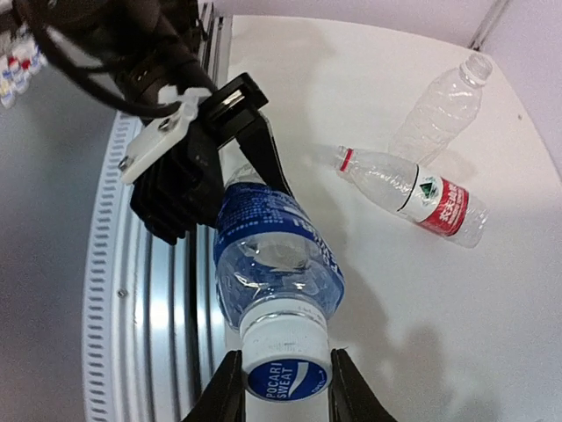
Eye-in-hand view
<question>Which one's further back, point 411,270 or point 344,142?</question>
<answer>point 344,142</answer>
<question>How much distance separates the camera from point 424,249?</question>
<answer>362 millimeters, roughly.</answer>
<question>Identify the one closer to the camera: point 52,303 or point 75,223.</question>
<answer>Point 52,303 is closer.</answer>
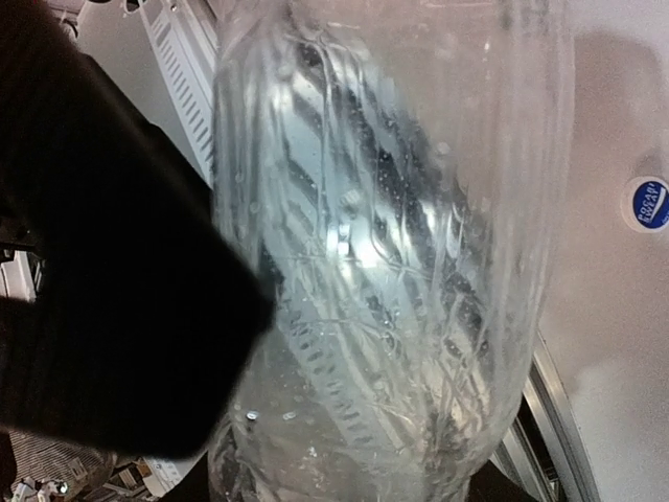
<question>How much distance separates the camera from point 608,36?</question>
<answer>136 millimeters, roughly.</answer>
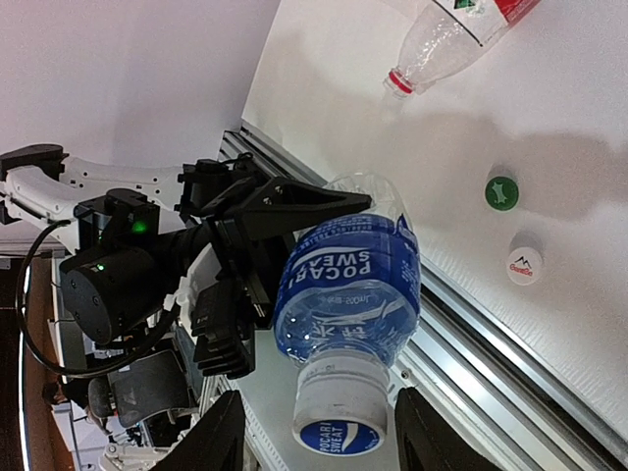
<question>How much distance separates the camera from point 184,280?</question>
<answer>181 millimeters, roughly.</answer>
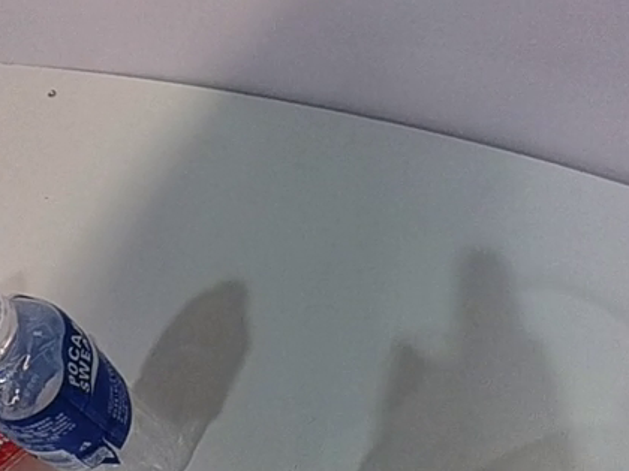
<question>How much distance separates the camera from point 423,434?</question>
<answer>326 millimeters, roughly.</answer>
